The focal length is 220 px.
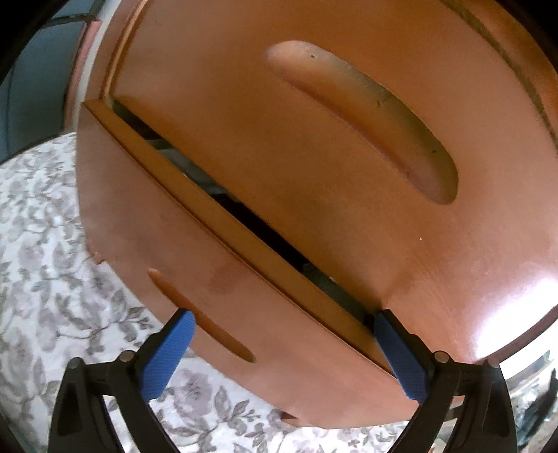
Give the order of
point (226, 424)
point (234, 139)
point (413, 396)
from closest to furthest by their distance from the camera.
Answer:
point (413, 396) < point (234, 139) < point (226, 424)

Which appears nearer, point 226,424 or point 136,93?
point 136,93

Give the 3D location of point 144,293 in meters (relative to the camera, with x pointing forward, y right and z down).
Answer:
(0.193, -0.145, 0.068)

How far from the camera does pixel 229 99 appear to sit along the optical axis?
101mm

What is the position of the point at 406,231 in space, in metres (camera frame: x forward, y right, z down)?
(0.095, 0.063, 0.001)

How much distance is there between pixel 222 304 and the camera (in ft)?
0.481

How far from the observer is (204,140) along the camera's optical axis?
0.116 m

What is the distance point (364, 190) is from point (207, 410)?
0.362 m

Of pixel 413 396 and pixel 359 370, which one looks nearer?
pixel 413 396

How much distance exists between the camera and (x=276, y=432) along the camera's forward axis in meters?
0.251

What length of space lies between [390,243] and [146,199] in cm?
15.7

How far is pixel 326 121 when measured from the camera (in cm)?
9.0

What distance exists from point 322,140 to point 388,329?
102 mm

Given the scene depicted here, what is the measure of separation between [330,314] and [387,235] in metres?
0.061

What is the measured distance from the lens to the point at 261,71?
0.089 meters

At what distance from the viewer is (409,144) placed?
0.266 ft

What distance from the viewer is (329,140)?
93 mm

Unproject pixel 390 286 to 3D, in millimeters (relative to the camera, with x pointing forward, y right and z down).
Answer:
(110, 64, 33)

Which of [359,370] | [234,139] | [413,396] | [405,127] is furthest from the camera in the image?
[359,370]

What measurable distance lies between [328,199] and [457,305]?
0.354ft

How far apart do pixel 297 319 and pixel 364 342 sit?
0.050 metres

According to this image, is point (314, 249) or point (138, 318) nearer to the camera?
point (314, 249)

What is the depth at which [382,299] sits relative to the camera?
0.115 metres
